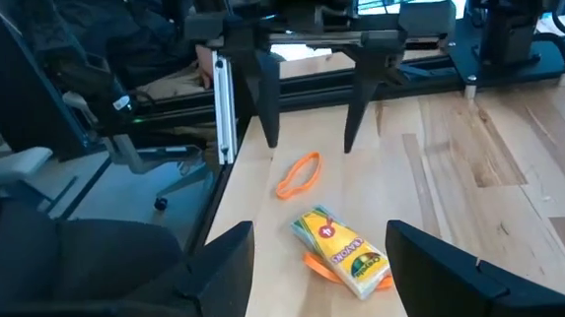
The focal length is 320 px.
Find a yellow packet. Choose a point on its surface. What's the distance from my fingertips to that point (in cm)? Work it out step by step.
Where the fingertips would meet: at (327, 230), depth ≈ 10.9 cm
Yellow packet: at (354, 259), depth ≈ 26.2 cm
Forward = object depth - fingertip depth = 26.2 - 10.9 = 15.3 cm
Right of the fingertips ≈ 3.7 cm
Down from the fingertips ≈ 5.0 cm
Straight-line distance = sqrt(forward^2 + right^2 + down^2) = sqrt(15.3^2 + 3.7^2 + 5.0^2) = 16.5 cm
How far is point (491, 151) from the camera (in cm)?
33.8
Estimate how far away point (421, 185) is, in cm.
32.4
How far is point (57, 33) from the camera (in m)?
0.471
